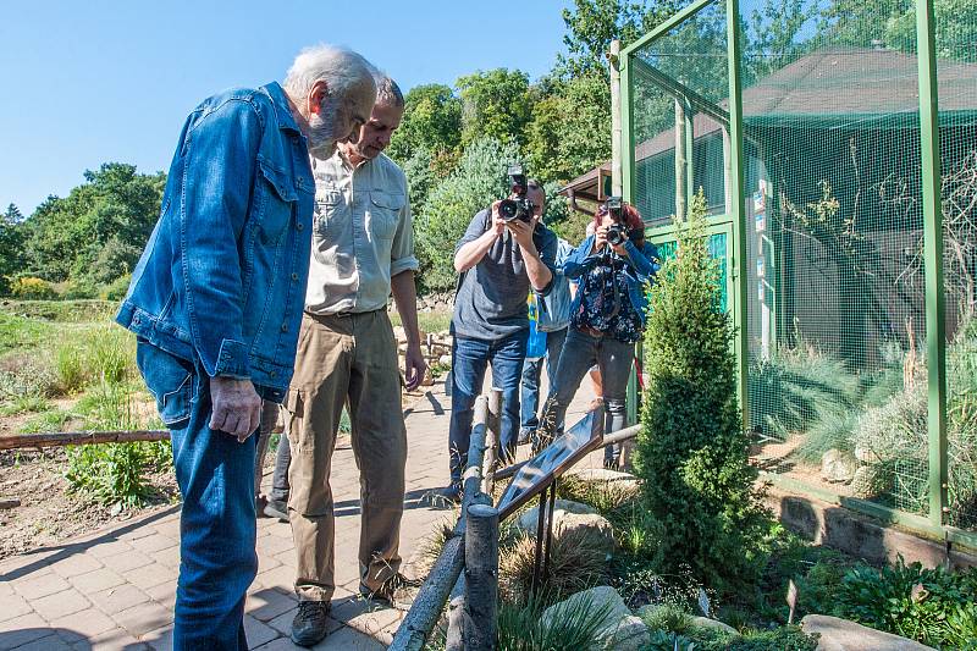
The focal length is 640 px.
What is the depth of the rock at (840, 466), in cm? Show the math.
Endpoints: (820, 466), (857, 466)
Physical size: about 20.8 cm
Size in the image = 857 - 820 = 37 px
Depth = focal length * physical size / size in the image = 640 * 20.8 / 37 = 359.8 cm
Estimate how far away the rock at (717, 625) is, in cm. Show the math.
Endpoints: (691, 620), (738, 631)
Physical size: about 17.9 cm
Size in the image = sqrt((738 - 691)^2 + (631 - 620)^2) = 48 px
Depth = focal length * physical size / size in the image = 640 * 17.9 / 48 = 238.7 cm
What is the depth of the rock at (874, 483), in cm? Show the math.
Endpoints: (851, 481), (892, 481)
Physical size: about 22.3 cm
Size in the image = 892 - 851 = 41 px
Depth = focal length * physical size / size in the image = 640 * 22.3 / 41 = 348.1 cm
